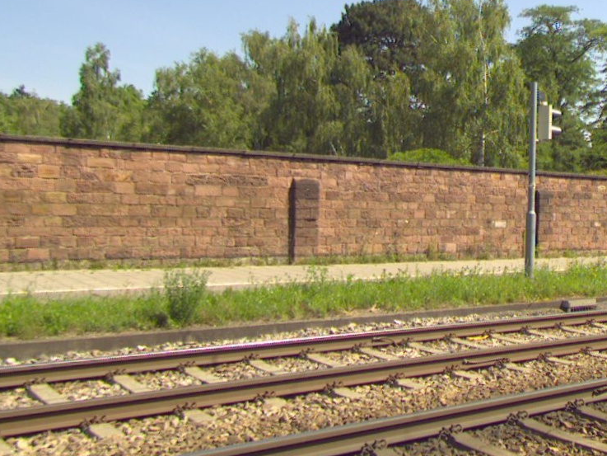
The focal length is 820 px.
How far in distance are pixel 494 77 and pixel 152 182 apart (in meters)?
26.4

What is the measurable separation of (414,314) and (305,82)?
133ft

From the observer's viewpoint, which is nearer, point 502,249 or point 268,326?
point 268,326

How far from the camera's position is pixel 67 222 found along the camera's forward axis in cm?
1400

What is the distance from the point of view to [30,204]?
1374 cm

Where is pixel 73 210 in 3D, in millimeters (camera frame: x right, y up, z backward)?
(-3662, 266, -14048)

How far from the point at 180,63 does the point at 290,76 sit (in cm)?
1948

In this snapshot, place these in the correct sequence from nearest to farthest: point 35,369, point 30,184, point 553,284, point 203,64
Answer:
point 35,369 → point 553,284 → point 30,184 → point 203,64

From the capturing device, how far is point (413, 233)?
17714 mm

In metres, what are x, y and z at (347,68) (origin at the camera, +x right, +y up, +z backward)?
(2.63, 9.10, -48.68)

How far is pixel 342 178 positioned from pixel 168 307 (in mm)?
8168

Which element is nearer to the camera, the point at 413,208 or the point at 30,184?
the point at 30,184

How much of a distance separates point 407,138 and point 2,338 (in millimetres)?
38569

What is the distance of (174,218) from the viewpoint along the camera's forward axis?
14941mm

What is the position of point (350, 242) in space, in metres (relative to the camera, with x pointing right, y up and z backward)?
(0.99, -0.29, -16.84)

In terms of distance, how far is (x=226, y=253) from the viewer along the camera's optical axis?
15.4 m

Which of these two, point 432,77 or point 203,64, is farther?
point 203,64

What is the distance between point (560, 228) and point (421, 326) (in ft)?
39.8

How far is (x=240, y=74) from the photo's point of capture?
220ft

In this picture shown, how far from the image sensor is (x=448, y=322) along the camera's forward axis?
940 centimetres

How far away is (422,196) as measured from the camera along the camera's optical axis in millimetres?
17812

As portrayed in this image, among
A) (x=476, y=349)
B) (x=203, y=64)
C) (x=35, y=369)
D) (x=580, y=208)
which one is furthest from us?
(x=203, y=64)

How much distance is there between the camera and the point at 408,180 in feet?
57.7
